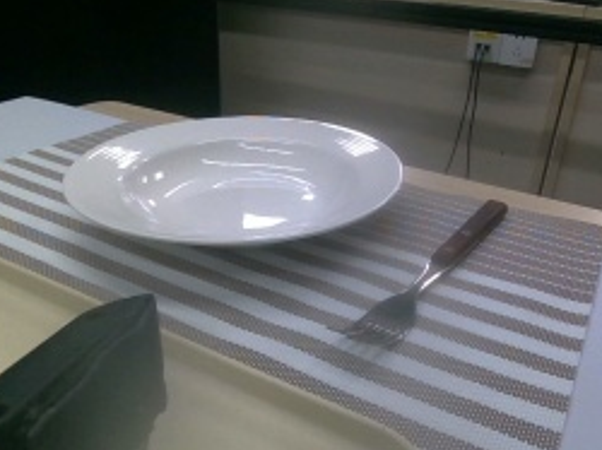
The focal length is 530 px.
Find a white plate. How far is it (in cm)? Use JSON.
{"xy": [234, 179], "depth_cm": 39.1}
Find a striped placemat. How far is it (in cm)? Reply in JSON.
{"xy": [468, 388], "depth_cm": 22.7}
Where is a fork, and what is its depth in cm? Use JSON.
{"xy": [384, 326], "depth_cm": 26.1}
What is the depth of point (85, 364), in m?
0.069
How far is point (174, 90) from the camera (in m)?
1.210
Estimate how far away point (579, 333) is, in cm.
26.3
